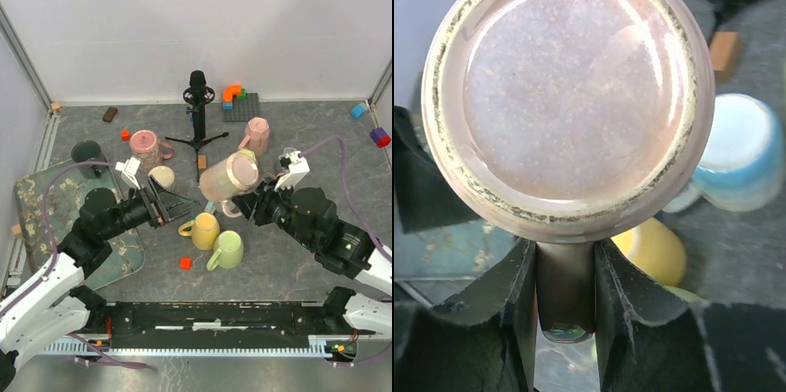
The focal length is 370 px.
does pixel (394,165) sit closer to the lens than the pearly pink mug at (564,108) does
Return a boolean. False
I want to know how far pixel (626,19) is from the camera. 9.8 cm
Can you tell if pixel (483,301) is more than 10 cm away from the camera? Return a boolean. False
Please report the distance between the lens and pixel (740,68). 42.8 cm
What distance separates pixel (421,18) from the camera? 71.4 cm
